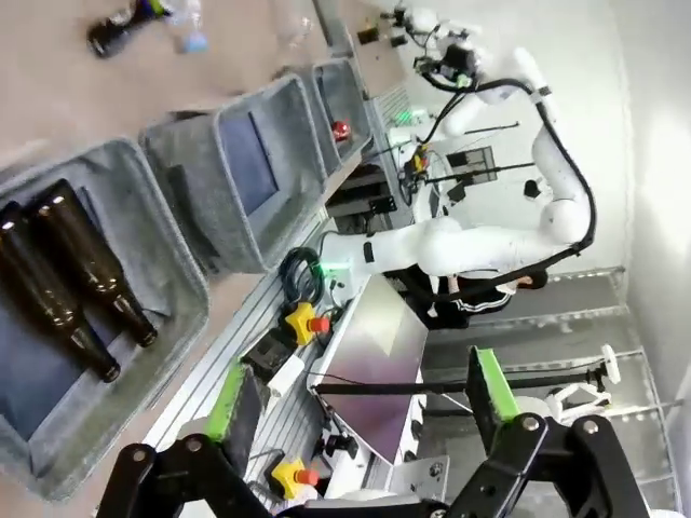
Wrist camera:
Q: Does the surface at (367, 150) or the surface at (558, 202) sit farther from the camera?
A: The surface at (367, 150)
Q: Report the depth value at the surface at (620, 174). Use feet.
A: Roughly 9.1 ft
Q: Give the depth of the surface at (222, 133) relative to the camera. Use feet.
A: Roughly 1.8 ft
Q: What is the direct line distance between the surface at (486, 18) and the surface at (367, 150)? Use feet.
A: Roughly 5.7 ft
